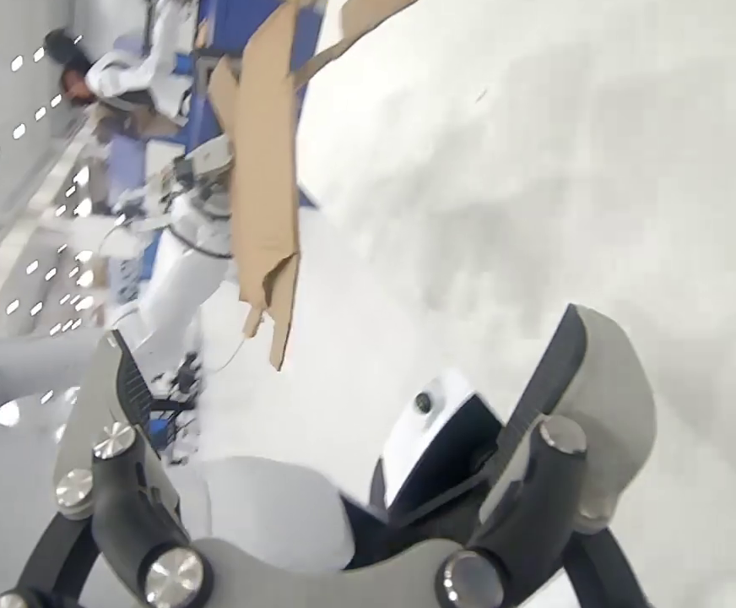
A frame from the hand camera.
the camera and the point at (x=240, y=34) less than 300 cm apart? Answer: Yes
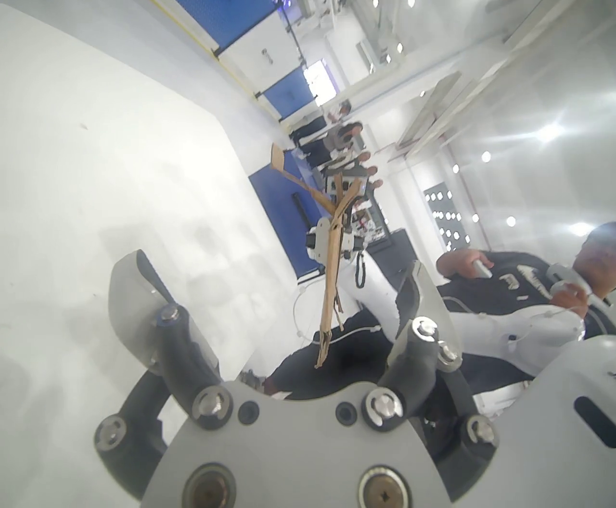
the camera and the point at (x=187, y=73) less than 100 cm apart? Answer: No
